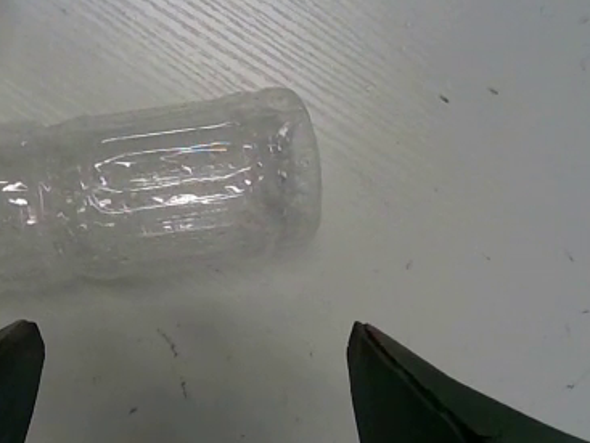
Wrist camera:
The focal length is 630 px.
Estimate depth: the spot at (274, 228). Use a full sentence.
From the lens, the spot at (274, 228) is about 278 millimeters away.
Under 400 millimeters from the camera, the spot at (286, 217)? Return a boolean.
true
What's the z-distance of the spot at (516, 158) from the camera? Use a full sentence.
The spot at (516, 158) is at a depth of 294 millimeters.
How far from the camera would you say the spot at (378, 2) is? Use a full sentence.
The distance between the lens and the spot at (378, 2) is 276 millimeters.
